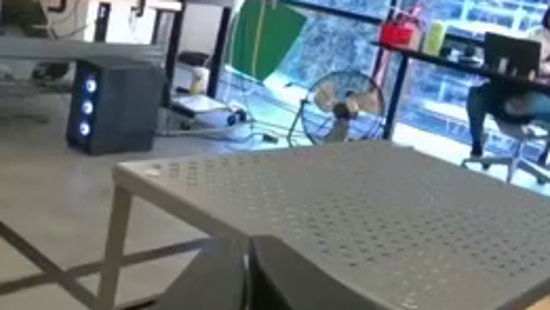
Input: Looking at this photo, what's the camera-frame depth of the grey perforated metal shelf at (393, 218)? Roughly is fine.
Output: Around 0.44m.
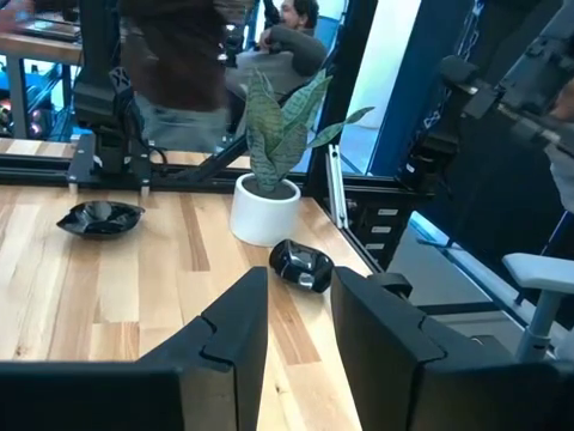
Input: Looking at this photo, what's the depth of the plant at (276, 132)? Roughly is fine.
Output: Around 0.50m.
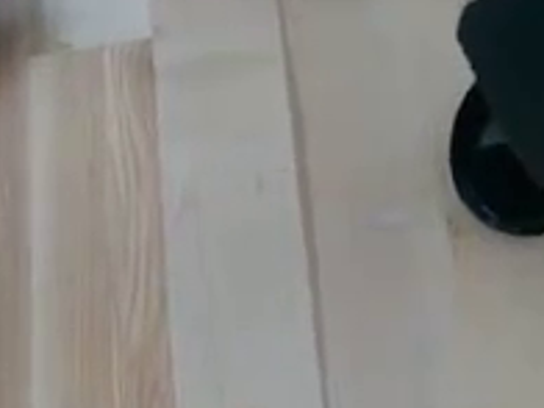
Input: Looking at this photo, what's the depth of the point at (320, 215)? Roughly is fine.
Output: Around 0.28m.
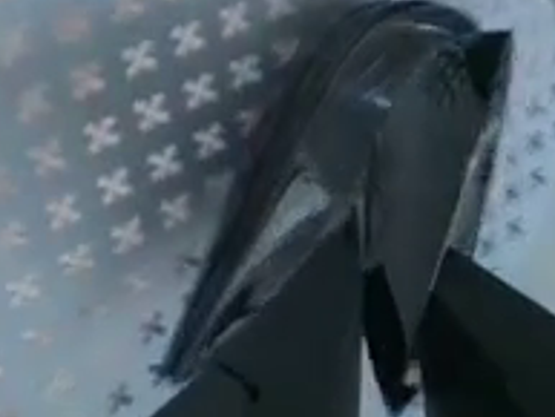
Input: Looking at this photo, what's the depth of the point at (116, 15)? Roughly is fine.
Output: Around 0.17m.
